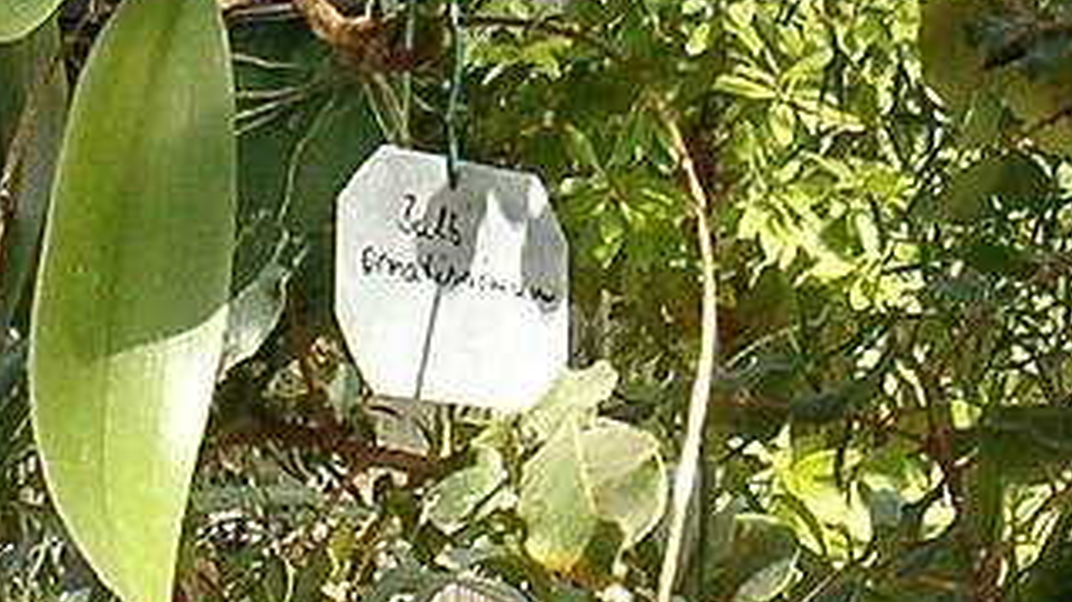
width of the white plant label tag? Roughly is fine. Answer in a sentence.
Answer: Edge to edge, the white plant label tag spans 0.06 m.
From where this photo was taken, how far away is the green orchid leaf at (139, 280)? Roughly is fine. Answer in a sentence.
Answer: The distance from the camera to the green orchid leaf at (139, 280) is 0.79 m.
